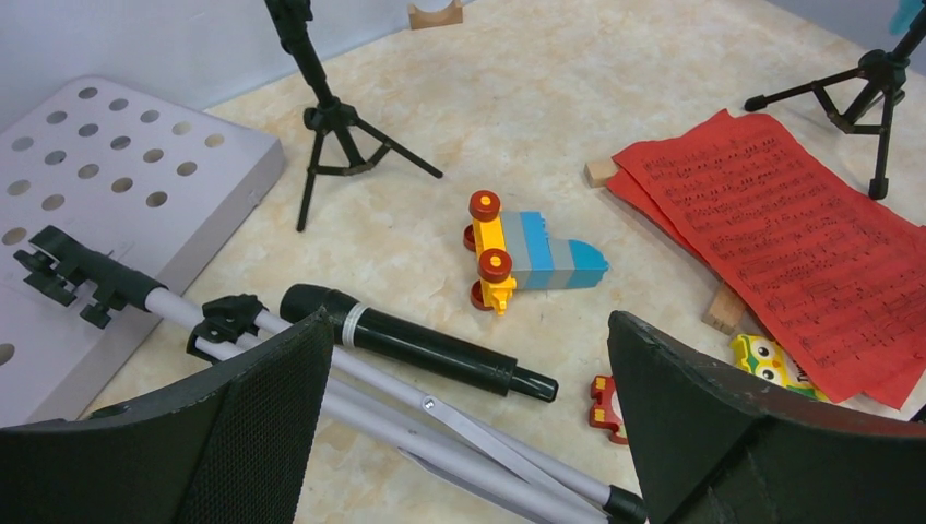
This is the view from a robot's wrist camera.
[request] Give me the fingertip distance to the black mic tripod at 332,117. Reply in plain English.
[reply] The distance from the fingertips to the black mic tripod at 332,117 is 35.3 centimetres.
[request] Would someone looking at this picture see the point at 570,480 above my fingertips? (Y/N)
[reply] N.
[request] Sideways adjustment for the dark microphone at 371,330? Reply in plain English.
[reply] The arm's lateral step to align the jaws with the dark microphone at 371,330 is 7.9 centimetres left.
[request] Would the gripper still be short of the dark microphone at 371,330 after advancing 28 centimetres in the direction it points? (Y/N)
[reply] N
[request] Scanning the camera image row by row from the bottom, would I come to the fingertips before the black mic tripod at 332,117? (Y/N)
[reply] Y.
